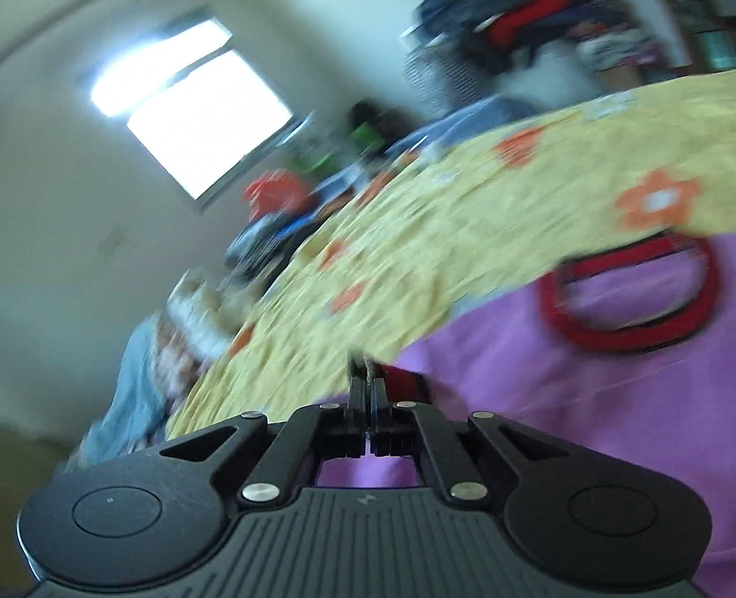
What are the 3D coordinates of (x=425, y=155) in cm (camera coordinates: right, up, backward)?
(12.9, 32.2, -74.5)

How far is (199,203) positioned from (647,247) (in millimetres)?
2414

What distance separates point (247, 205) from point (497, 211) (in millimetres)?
2183

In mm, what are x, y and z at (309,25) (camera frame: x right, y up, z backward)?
(-489, 2323, -2322)

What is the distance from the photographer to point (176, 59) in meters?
1.974

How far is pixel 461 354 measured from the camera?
0.305 m

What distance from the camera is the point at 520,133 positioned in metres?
0.571

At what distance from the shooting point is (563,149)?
0.435 metres

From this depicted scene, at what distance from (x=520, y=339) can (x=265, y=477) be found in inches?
9.95

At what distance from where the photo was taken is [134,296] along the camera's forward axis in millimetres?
1873

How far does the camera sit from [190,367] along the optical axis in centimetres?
89.7

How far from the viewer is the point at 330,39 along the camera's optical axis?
237.5 cm

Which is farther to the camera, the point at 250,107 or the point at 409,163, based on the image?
the point at 250,107

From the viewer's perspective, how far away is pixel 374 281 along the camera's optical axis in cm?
52.1

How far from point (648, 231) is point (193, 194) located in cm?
245.4

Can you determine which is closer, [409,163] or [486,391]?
[486,391]

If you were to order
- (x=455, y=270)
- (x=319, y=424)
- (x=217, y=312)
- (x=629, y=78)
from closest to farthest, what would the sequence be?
(x=319, y=424), (x=455, y=270), (x=217, y=312), (x=629, y=78)

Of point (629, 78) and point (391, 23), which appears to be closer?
point (629, 78)

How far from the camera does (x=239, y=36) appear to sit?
2242 millimetres

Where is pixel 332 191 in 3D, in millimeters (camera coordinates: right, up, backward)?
(-150, 456, -1457)

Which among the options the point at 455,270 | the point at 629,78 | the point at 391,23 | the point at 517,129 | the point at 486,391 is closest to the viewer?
the point at 486,391

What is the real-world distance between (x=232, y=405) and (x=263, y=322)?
0.194 metres

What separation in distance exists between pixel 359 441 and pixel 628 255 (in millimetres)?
278
